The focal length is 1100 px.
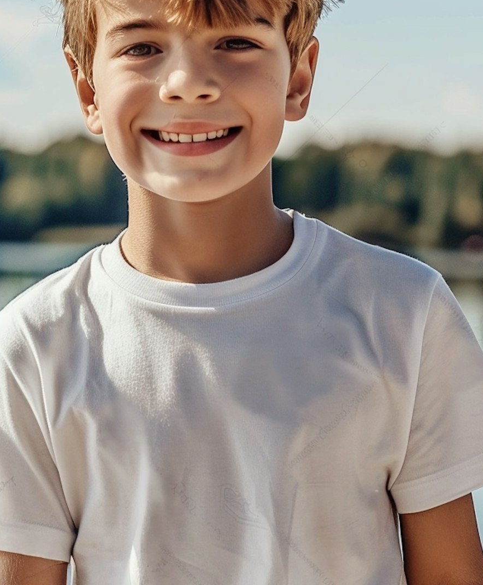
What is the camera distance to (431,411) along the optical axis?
90cm

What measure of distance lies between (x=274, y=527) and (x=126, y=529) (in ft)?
0.40

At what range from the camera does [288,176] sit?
2211 millimetres

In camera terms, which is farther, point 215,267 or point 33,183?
point 33,183

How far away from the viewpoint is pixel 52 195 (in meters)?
2.24

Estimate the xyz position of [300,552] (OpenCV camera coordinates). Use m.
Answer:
(0.05, 0.20, 0.86)

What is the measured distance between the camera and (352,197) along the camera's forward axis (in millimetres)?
2269

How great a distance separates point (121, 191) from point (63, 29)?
118 cm

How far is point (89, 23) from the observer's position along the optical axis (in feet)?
3.09

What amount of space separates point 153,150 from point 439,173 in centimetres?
163

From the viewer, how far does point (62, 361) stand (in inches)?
35.5

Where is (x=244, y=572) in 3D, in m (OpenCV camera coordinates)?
(0.00, 0.22, 0.86)

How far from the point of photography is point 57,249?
85.2 inches

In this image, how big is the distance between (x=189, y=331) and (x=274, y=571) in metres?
0.20

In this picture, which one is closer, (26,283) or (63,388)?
(63,388)

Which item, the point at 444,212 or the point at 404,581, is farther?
the point at 444,212

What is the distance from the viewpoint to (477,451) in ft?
2.92

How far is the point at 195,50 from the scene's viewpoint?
87cm

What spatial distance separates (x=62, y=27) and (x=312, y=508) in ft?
1.60

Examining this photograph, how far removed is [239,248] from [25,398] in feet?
0.72

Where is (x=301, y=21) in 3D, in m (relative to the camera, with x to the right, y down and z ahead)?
(0.05, -0.23, 0.95)
